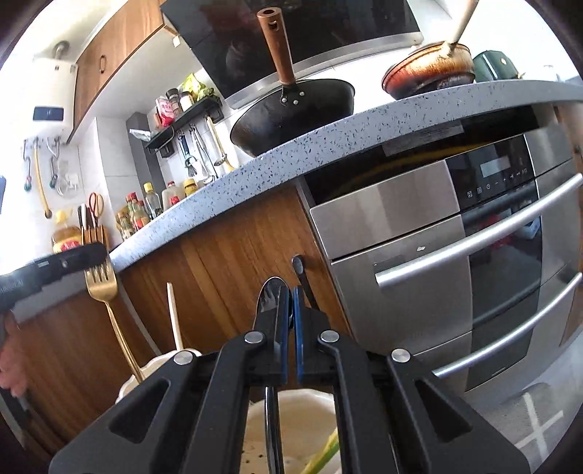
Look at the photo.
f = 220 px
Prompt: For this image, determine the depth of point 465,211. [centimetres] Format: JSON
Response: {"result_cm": 23.5}

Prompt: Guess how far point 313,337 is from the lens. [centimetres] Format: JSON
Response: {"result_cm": 8.2}

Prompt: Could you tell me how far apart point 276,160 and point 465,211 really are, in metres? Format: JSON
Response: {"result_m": 0.264}

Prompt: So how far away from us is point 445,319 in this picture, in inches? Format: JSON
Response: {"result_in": 10.8}

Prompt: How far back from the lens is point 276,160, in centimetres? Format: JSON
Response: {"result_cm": 25.3}

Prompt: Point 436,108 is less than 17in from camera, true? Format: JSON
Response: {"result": true}

